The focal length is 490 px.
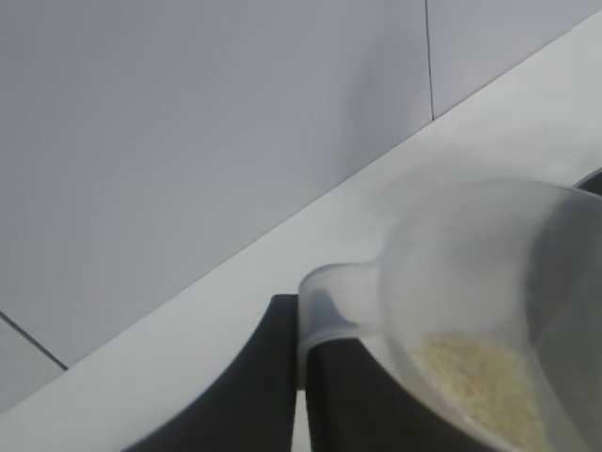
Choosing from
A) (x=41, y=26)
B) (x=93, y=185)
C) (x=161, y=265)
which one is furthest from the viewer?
(x=161, y=265)

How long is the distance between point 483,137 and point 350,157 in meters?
0.123

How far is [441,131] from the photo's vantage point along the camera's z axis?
467mm

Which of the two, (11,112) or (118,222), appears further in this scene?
(118,222)

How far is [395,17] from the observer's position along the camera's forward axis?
1.280 ft

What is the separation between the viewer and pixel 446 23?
0.431 meters

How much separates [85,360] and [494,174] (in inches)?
13.69

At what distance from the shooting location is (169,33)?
0.954 ft

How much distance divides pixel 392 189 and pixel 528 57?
25.0 cm

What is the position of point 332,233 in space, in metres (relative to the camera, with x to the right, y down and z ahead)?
(0.021, 0.016, 0.396)

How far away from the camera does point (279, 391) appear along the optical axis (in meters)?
0.077

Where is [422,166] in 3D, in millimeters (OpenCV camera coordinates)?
(103, -42, 432)

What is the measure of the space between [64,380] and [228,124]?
0.218 metres

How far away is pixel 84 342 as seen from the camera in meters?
0.356

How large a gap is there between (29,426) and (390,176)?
1.088ft

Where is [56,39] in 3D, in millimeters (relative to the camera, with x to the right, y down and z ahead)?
(-131, -92, 258)

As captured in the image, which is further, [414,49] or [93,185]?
[414,49]

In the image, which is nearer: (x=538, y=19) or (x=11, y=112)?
(x=11, y=112)

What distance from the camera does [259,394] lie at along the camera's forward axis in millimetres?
76

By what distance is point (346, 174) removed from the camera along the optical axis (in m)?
0.440

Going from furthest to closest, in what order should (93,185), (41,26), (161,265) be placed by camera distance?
(161,265), (93,185), (41,26)

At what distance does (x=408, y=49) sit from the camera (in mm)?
415

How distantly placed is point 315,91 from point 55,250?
0.213 metres
